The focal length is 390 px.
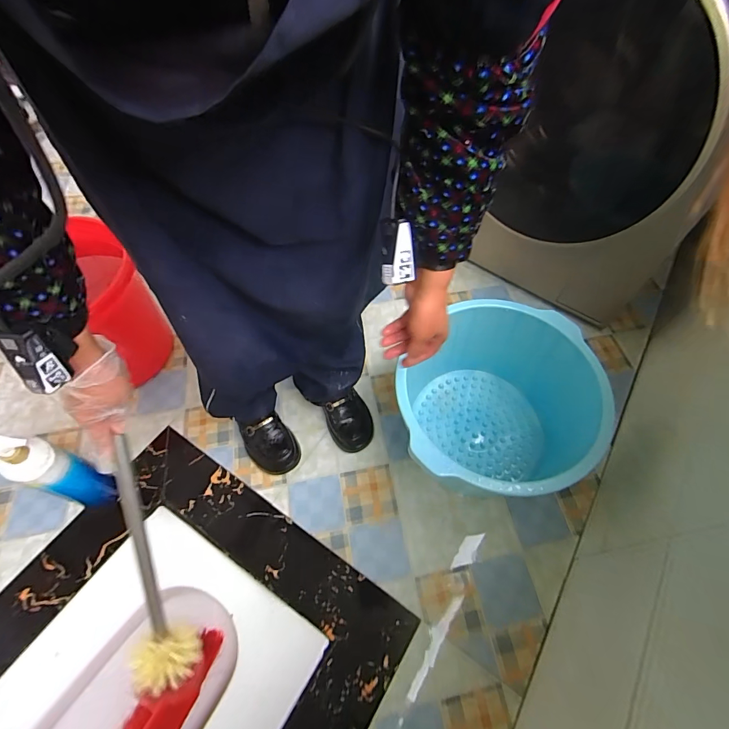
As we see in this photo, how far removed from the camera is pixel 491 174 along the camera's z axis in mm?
366

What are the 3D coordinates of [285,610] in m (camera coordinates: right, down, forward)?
(-0.135, 0.423, 0.694)

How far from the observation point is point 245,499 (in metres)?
0.796

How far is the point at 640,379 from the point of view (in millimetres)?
900

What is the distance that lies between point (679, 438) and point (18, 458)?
3.523ft

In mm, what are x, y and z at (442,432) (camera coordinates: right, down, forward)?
(172, 149, 856)

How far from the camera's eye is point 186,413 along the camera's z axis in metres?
0.888

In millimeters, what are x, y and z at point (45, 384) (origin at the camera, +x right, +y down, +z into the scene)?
(-290, 17, 369)

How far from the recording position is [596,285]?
0.895 metres

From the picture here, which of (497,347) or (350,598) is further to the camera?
(497,347)

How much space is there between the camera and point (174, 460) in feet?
2.750

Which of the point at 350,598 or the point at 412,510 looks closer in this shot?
the point at 350,598

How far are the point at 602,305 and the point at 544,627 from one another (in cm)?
67.1

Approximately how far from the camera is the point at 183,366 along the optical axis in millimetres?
952

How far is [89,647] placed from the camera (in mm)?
687

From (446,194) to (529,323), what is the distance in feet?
1.496

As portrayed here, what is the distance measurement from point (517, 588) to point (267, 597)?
442 millimetres

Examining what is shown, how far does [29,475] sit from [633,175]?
122.3 cm

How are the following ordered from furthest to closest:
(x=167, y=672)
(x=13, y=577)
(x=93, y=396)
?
(x=13, y=577) → (x=167, y=672) → (x=93, y=396)

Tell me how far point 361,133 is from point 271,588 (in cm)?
73.1

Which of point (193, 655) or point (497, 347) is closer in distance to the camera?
point (193, 655)

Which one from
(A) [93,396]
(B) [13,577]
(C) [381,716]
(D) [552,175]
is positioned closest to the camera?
(A) [93,396]

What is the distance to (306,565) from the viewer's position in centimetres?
73.4
